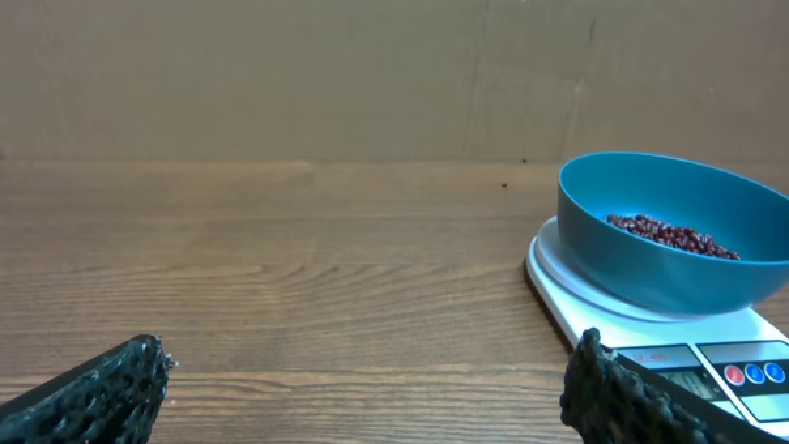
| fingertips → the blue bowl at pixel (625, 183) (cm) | 38.9 |
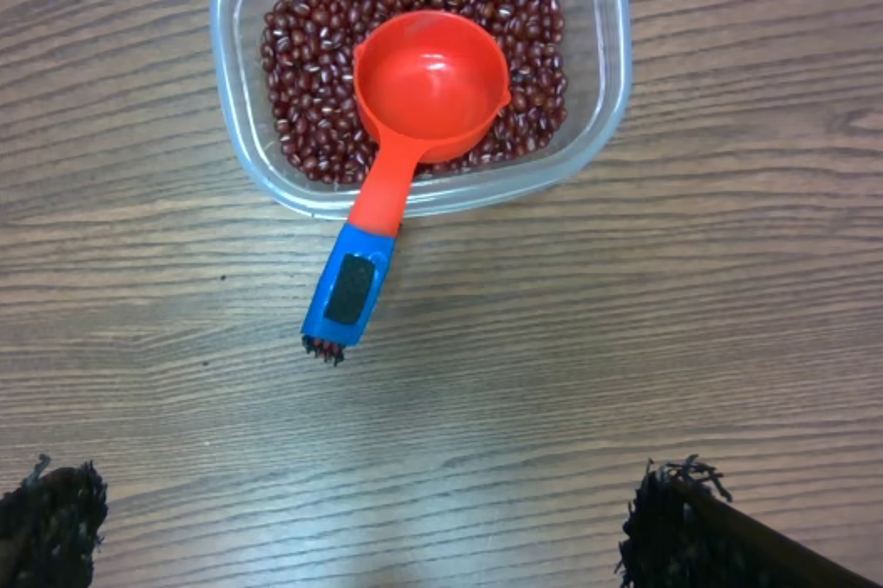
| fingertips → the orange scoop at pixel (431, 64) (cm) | 20.8 |
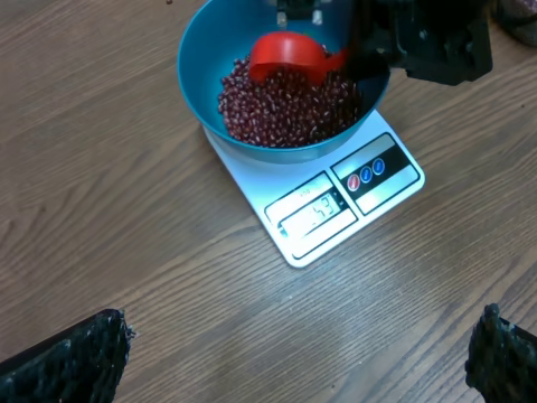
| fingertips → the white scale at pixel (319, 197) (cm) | 24.1 |
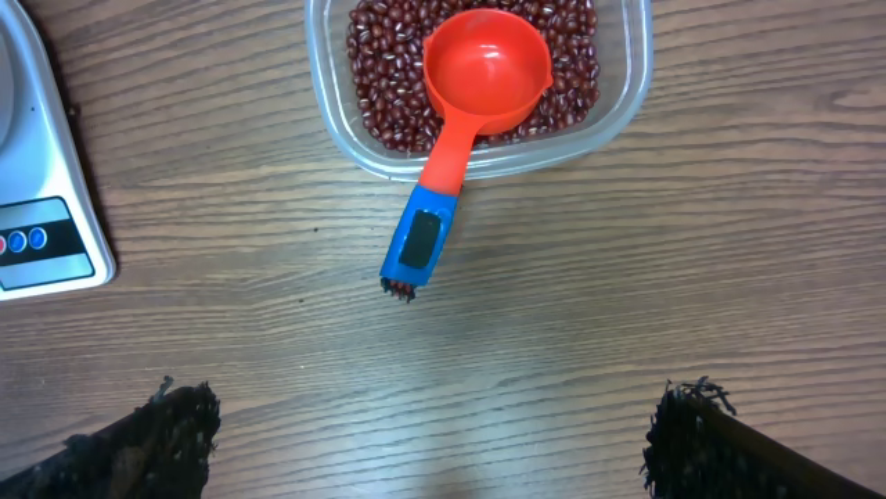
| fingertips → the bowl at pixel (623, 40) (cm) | 20.0 |
